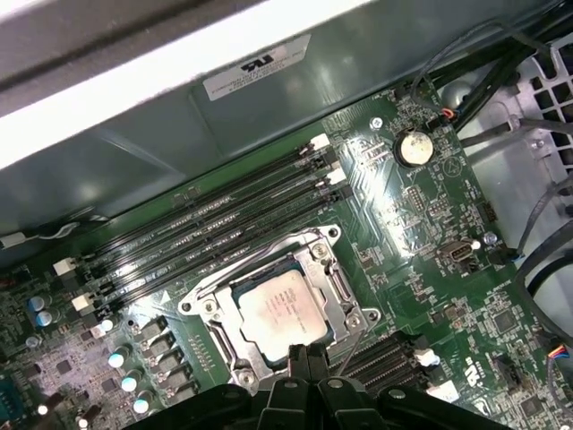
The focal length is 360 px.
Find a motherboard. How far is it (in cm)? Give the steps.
Pixel: (349, 233)
Edge pixels: (31, 259), (499, 258)
Size in the image = √((499 − 31)² + (259 − 258)²) = 468 px
Physical size ≈ 27.5 cm
Depth = focal length × physical size ÷ size in the image = 360 × 27.5 ÷ 468 = 21.2 cm
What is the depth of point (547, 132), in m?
0.231
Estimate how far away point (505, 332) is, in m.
0.224
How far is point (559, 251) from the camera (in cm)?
24.0
